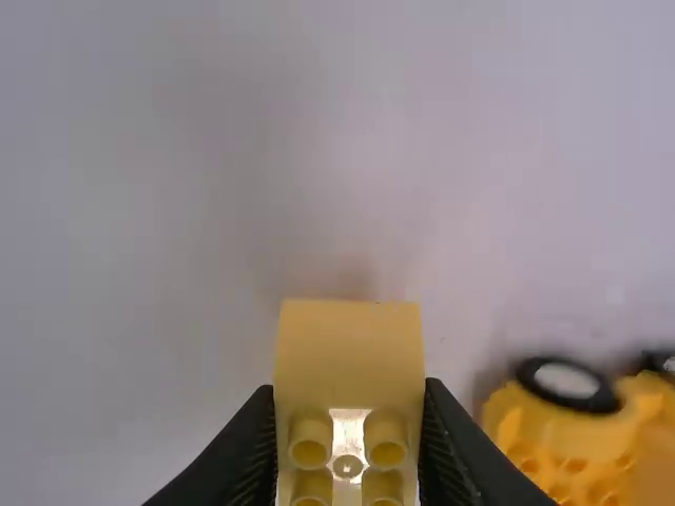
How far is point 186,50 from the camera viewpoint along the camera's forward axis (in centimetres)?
9.3

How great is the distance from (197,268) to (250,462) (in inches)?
2.17

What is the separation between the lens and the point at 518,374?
12.5 cm

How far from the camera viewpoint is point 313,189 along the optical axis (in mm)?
107

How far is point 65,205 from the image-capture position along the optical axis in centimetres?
9.6

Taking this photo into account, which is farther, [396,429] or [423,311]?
[423,311]

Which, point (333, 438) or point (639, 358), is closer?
point (333, 438)

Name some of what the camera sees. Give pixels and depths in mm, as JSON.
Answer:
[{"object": "studded yellow plastic block", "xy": [348, 346], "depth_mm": 87}]

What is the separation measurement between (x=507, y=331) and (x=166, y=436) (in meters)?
0.108

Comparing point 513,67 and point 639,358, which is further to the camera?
point 639,358

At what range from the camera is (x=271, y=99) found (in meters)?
0.099

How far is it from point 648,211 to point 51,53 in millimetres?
167

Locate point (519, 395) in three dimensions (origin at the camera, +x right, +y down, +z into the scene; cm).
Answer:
(4.9, 3.9, 11.6)

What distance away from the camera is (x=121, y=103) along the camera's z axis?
0.093m

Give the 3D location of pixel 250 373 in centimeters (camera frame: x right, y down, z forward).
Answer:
(-2.7, 3.3, 11.7)

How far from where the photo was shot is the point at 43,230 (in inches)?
3.82

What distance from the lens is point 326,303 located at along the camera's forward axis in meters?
0.095

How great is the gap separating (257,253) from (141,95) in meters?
0.046
